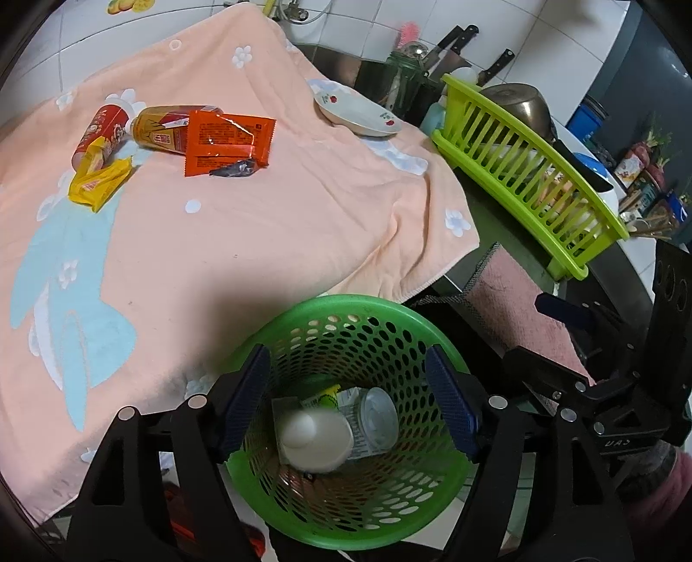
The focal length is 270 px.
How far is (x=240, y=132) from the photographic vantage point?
10.56 inches

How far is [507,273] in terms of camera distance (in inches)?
13.47

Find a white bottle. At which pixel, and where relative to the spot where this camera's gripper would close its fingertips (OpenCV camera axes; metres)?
[314, 437], offset (-0.049, 0.192, 0.202)

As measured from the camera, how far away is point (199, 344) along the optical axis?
188 millimetres

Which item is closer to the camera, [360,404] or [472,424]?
[472,424]

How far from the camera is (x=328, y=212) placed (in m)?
0.30

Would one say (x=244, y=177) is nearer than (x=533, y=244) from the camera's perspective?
Yes

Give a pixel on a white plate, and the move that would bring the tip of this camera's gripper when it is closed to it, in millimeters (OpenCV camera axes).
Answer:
[357, 110], offset (20, -400, 367)

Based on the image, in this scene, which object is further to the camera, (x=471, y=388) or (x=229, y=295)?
(x=229, y=295)

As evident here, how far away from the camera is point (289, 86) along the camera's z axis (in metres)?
0.40

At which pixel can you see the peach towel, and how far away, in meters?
[259, 225], 0.265 meters

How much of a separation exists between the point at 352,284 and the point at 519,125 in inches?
13.98

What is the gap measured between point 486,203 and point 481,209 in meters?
0.04

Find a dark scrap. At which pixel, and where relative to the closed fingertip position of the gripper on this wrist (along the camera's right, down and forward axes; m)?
[236, 168], offset (-0.138, -0.171, 0.158)

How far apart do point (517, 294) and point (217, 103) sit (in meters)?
0.58

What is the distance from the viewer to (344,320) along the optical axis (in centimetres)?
31.0

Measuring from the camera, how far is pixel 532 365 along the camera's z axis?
11.3cm

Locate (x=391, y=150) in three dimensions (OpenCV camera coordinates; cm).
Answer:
(7.9, -23.7, 44.8)

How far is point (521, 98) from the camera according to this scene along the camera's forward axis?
1.071 feet

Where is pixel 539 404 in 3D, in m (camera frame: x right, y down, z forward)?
(0.262, 0.172, 0.265)

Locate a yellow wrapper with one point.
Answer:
(100, 184)

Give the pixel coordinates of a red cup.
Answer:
(97,132)

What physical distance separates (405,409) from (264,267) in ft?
0.96
